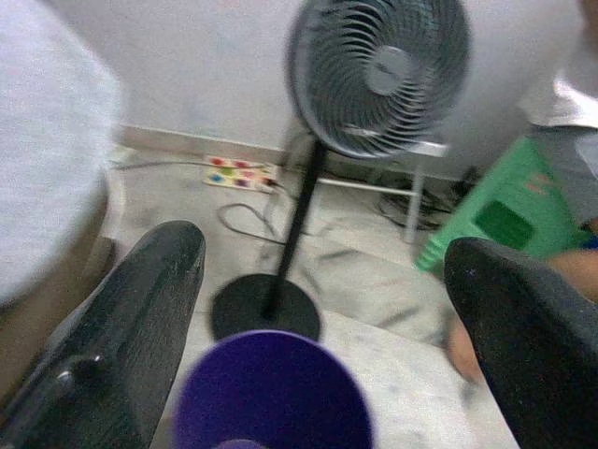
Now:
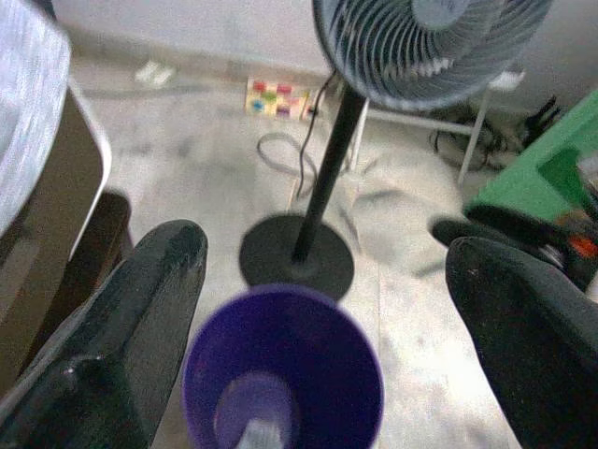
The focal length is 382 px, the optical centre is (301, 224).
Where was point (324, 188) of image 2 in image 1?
[294, 240]
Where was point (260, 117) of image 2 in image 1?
[219, 188]
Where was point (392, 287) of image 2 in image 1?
[361, 340]
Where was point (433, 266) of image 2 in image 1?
[395, 316]
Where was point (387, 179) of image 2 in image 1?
[343, 240]
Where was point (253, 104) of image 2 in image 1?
[212, 177]
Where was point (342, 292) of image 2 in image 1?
hidden
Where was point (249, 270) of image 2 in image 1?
[221, 330]
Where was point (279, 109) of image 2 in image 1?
[238, 182]
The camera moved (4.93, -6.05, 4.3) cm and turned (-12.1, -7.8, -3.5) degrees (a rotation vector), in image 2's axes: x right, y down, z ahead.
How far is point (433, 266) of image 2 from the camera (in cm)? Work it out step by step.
Match in image 1: (395, 316)
Lens distortion: small
With the camera's turn undone = (395, 316) rotated by (12.1, 7.8, 3.5) degrees = (445, 243)
Disparity in y = 243 - 266 = -23 px
Pixels from centre = 243 - 224 = 19 px
Depth = (focal length × move down - pixels from centre × move ahead) / disparity = (382 × (-6.05) - 19 × 4.3) / (-23) = (-2311.1 - 81.7) / (-23) = -2392.8 / (-23) = 104.0 cm
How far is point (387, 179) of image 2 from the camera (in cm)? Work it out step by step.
Match in image 1: (343, 240)
Lens distortion: small
With the camera's turn undone = (343, 240) rotated by (12.1, 7.8, 3.5) degrees = (399, 162)
Disparity in y = 162 - 179 = -17 px
Pixels from centre = 162 - 224 = -62 px
Depth = (focal length × move down - pixels from centre × move ahead) / disparity = (382 × (-6.05) - (-62) × 4.3) / (-17) = (-2311.1 - (-266.6)) / (-17) = -2044.5 / (-17) = 120.3 cm
